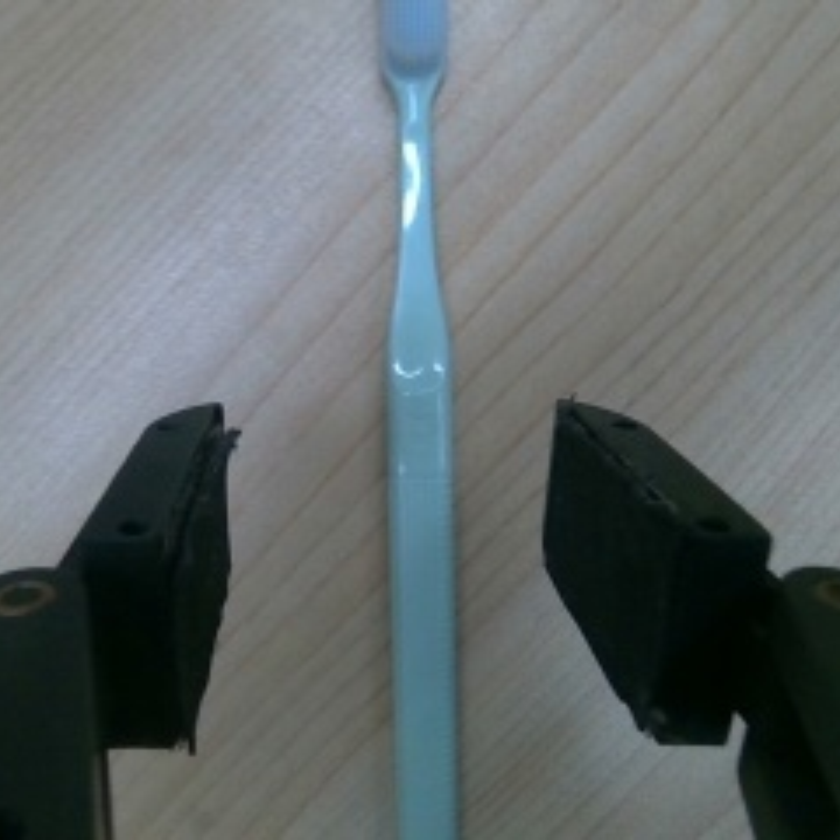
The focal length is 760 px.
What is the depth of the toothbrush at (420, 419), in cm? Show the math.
Actual span ≈ 1.2 cm
Opposite edges: (391, 420), (451, 419)
Span in pixels = √((451 − 391)² + (420 − 419)²) = 60 px
Distance from the camera = focal length × actual span ÷ span in pixels = 760 × 1.2 ÷ 60 = 15.2 cm
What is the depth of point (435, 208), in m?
0.148
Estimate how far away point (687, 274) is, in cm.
14.7
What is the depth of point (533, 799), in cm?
16.1
